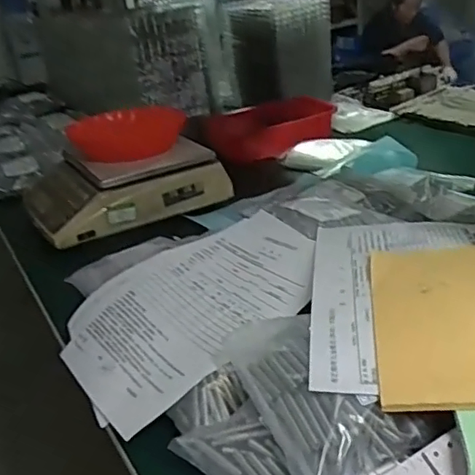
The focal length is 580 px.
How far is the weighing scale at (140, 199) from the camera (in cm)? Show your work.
Opposite edges: (25, 210), (214, 155)
Actual size ≈ 34.8 cm
Size in pixels = √((214 − 25)² + (210 − 155)²) = 197 px
Depth = focal length × actual size ÷ size in pixels = 580 × 34.8 ÷ 197 = 102.5 cm
